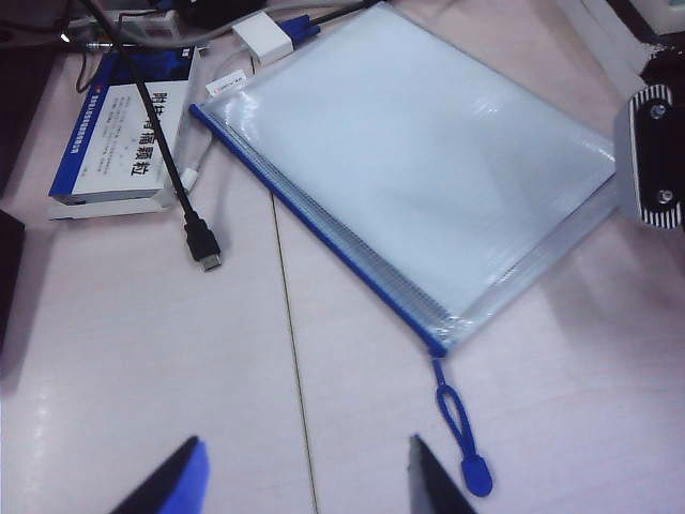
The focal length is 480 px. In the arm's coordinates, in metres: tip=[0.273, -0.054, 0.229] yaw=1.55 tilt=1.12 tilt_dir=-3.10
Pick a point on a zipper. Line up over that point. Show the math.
Zipper: at (322, 229)
Spot straight below the gripper: below the image
Offset right in the image ≈ -0.038 m
Offset up in the image ≈ 0.207 m
Image right, in the arm's axes = (cos(yaw), sin(yaw)) = (cos(1.55), sin(1.55)) = (0.021, 1.000)
Image up, in the arm's axes = (-sin(yaw), cos(yaw)) = (-1.000, 0.021)
Move = offset right × image right + offset up × image up = -0.038 × (0.021, 1.000) + 0.207 × (-1.000, 0.021) = (-0.208, -0.034) m
Target = tip + move = (0.273, -0.054) + (-0.208, -0.034) = (0.065, -0.088) m
Distance to move = √((-0.208)² + (-0.034)²) = 0.211 m
Lined up before the move (within 0.02 m)? 0.211 ≥ 0.02, so no
